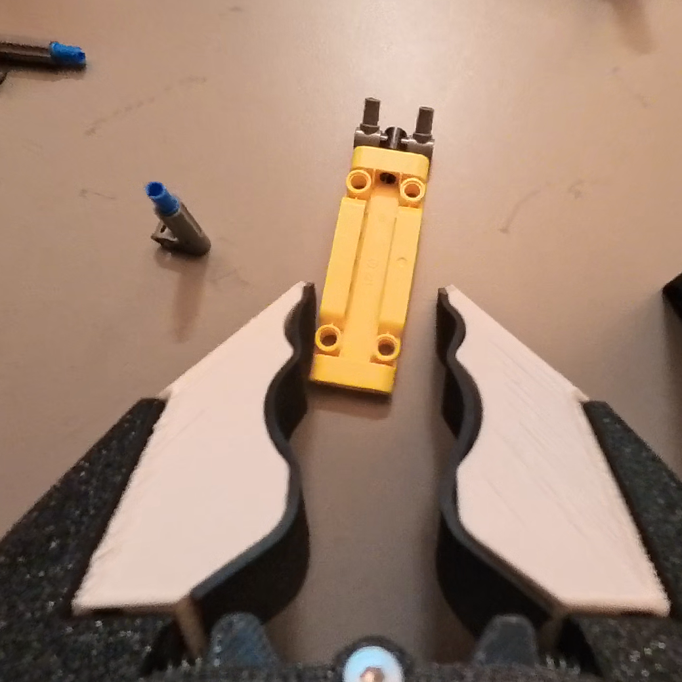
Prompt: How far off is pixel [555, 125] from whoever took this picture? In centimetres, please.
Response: 16.5 centimeters, roughly.

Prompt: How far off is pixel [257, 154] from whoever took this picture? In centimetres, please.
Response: 16.9 centimeters, roughly.

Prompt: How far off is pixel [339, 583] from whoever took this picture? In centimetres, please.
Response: 13.9 centimeters, roughly.

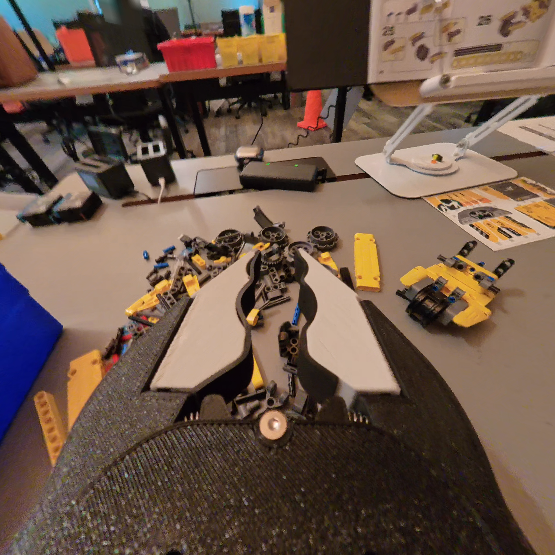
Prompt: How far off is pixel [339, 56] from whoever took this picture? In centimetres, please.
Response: 25.1 centimeters, roughly.

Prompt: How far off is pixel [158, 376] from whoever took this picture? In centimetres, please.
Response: 6.6 centimeters, roughly.

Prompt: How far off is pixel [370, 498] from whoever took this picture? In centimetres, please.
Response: 4.2 centimeters, roughly.

